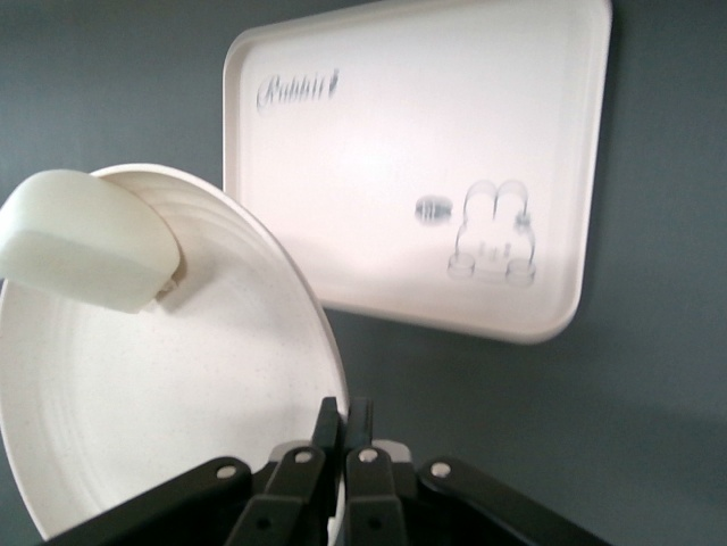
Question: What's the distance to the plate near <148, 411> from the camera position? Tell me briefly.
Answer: 21.0 centimeters.

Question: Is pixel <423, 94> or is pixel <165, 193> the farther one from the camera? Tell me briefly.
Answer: Probably pixel <423, 94>.

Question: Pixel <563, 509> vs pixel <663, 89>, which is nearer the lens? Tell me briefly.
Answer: Pixel <663, 89>, I think.

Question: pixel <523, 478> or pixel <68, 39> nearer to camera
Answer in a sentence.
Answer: Pixel <523, 478> is nearer the lens.

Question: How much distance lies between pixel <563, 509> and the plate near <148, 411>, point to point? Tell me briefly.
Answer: Best guess: 26.9 centimeters.

